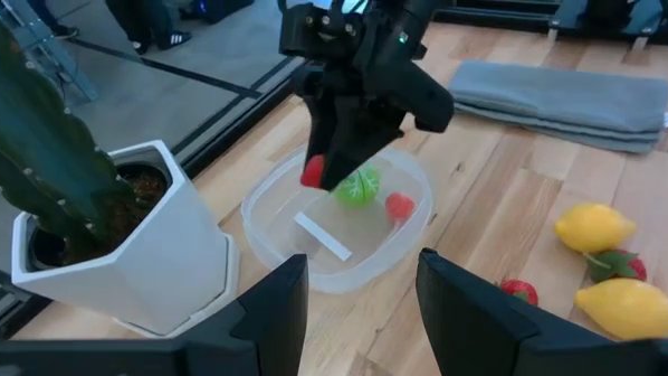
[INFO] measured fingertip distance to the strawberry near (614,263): 0.277 metres
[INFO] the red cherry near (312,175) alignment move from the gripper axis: left by 0.023 metres; down by 0.028 metres
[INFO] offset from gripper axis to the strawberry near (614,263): right by 0.216 metres; down by 0.083 metres
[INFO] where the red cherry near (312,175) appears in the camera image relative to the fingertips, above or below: above
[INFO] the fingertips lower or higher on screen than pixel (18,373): higher
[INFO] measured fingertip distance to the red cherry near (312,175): 0.215 metres
